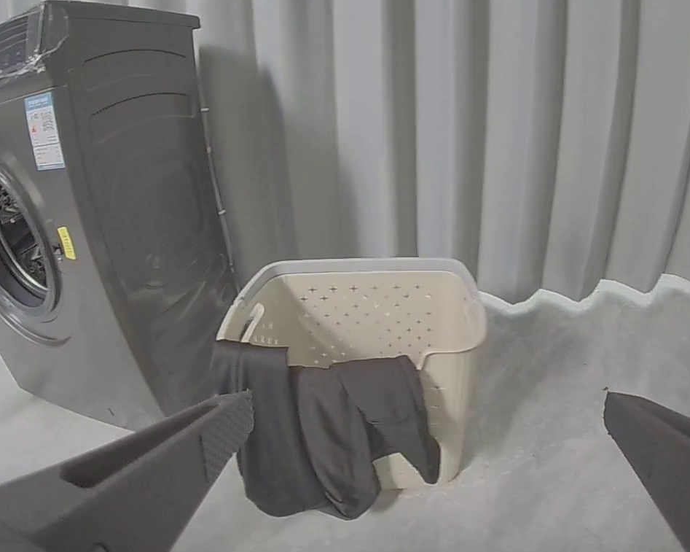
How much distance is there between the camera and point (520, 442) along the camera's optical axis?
2.296ft

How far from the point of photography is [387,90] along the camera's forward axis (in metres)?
0.831

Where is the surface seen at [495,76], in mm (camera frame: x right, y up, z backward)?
(362, 490, -801)

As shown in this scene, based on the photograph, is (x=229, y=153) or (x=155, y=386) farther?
(x=229, y=153)

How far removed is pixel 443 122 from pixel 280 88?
41.6cm

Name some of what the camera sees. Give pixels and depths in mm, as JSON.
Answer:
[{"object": "dark garment", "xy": [318, 429], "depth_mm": 525}, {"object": "basket", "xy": [374, 316], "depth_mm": 761}]

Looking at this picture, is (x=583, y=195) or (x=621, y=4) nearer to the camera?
(x=621, y=4)

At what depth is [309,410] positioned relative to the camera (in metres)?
0.516

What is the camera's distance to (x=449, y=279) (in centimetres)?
68.0

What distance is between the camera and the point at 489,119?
859mm

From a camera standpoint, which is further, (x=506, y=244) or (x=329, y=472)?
(x=506, y=244)

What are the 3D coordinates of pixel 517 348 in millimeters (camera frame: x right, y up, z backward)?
(443, -204, -934)

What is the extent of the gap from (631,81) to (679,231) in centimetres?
51.2

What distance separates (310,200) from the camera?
3.375ft

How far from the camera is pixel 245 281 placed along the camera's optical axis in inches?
45.48

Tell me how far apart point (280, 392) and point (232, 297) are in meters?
0.549

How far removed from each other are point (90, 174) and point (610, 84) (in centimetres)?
110.3

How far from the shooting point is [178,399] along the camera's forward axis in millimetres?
783
